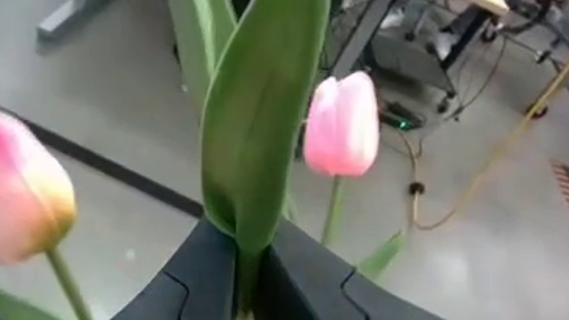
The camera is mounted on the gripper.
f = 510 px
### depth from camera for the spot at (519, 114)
Estimated at 3585 millimetres.

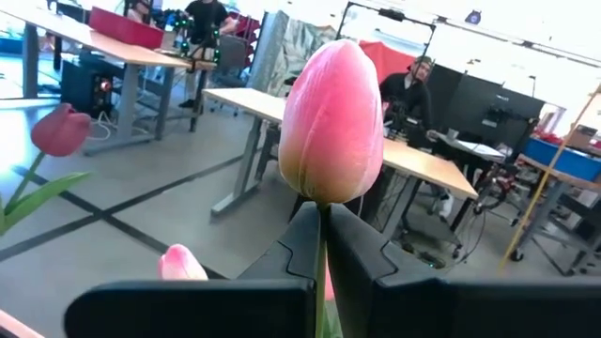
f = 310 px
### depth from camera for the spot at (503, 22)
Estimated at 4118 millimetres.

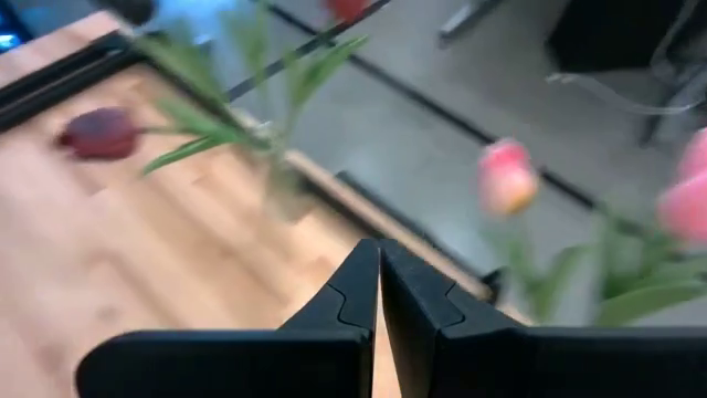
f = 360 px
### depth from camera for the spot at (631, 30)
Estimated at 1770 millimetres.

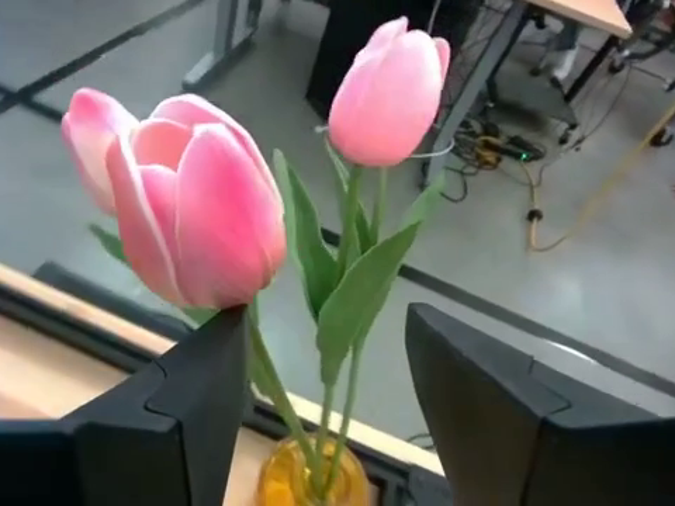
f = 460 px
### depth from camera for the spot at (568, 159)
Estimated at 2774 millimetres.

